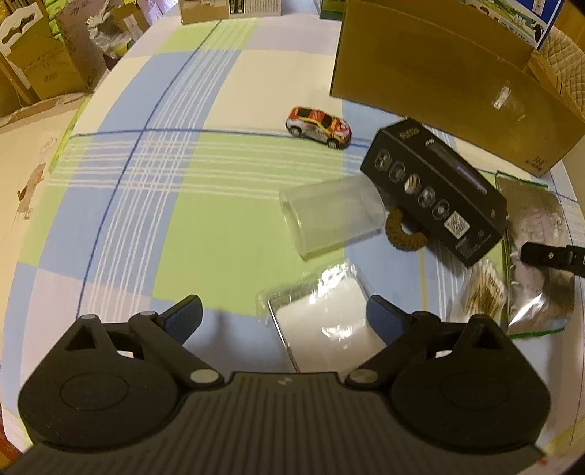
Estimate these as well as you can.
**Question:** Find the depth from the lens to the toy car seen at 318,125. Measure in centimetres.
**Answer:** Around 24.3cm.

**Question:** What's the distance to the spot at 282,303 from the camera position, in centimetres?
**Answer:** It's roughly 19.4cm from the lens.

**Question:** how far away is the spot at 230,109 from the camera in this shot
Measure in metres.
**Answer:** Roughly 0.271m.

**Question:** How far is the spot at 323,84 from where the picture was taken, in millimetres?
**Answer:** It's about 293mm away.

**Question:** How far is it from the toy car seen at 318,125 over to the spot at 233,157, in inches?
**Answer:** Around 3.3in.

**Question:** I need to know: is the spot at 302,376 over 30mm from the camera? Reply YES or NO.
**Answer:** YES.

